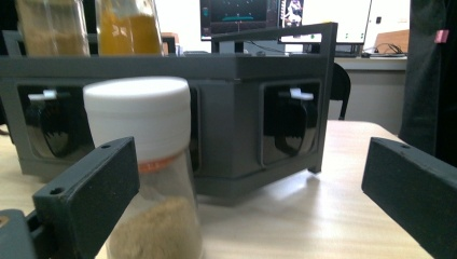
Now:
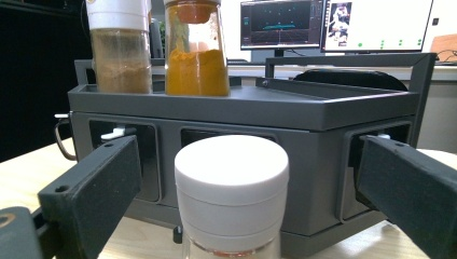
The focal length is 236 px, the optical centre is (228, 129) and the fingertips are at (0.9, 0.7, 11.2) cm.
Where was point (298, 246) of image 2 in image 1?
[225, 189]
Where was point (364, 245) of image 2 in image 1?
[290, 191]
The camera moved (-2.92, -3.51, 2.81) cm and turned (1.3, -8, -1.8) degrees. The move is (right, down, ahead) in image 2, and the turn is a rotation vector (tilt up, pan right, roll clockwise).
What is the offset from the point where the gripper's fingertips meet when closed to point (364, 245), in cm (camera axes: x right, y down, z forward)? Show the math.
Same point in image 1: (290, 191)
Lens distortion: small
Without the rotation = (290, 191) rotated by (-1.3, 8, 1.8) degrees = (325, 202)
Disparity in y = 202 − 245 = -43 px
Pixels from centre = 202 − 129 = 73 px
Depth = (focal length × move down − pixels from centre × move ahead) / disparity = (236 × (-3.51) − 73 × 2.81) / (-43) = (-828.36 − 205.13) / (-43) = -1033.49 / (-43) = 24.0 cm
Right of the camera ≈ 14.1 cm
Down from the camera ≈ 11.9 cm
From the fingertips = (right, down, depth) − fingertips = (14.1, 11.9, 24.0) − (0.9, 0.7, 11.2) = (13.2, 11.2, 12.8) cm
Between the fingers? no
